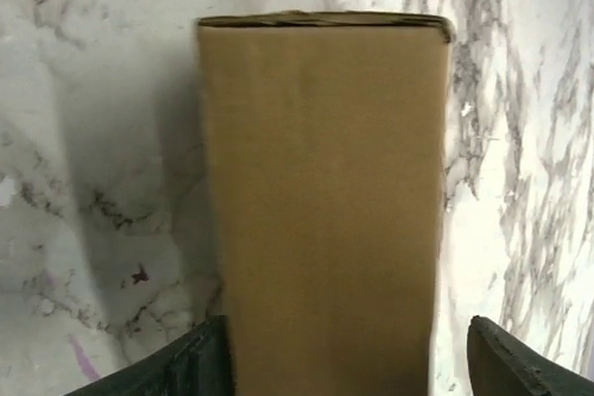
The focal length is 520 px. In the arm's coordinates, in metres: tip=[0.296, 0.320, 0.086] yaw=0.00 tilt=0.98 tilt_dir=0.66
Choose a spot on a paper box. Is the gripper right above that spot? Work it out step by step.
Paper box: pixel (321, 270)
Spot straight below the gripper: (352, 326)
Gap right in the picture ≈ -0.018 m
Gap up in the picture ≈ 0.025 m
Picture right, in the arm's axes = (cos(yaw), sin(yaw)) = (cos(0.00), sin(0.00)) = (1.000, 0.000)
Picture up, in the arm's axes = (-sin(yaw), cos(yaw)) = (0.000, 1.000)
Move = gap right × picture right + gap up × picture up = -0.018 × (1.000, 0.000) + 0.025 × (0.000, 1.000) = (-0.018, 0.025) m
Goal = tip + move = (0.296, 0.320) + (-0.018, 0.025) = (0.278, 0.345) m
Length of the move = √((-0.018)² + 0.025²) = 0.031 m
Lined up (within 0.02 m)? 0.031 ≥ 0.02, so no
